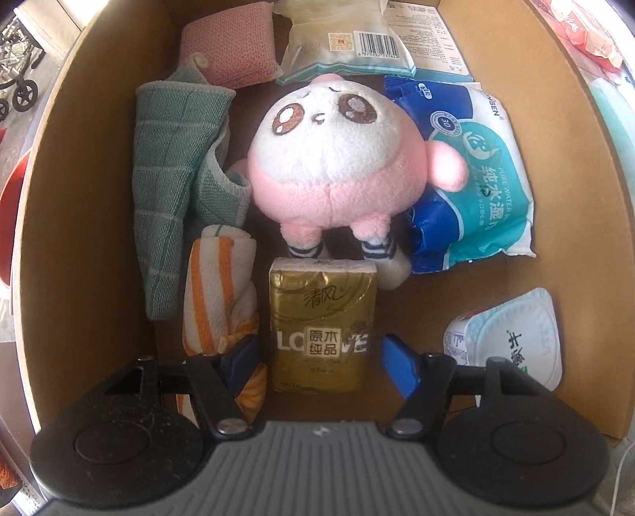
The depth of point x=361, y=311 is thirteen centimetres.
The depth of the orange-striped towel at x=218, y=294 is fourteen centimetres.
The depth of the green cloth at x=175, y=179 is fourteen centimetres.
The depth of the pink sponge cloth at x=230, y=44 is seventeen centimetres.
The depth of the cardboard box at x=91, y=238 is twelve centimetres.
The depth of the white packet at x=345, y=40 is sixteen centimetres.
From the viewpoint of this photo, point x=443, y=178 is thirteen centimetres away.
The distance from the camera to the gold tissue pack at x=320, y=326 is thirteen centimetres.
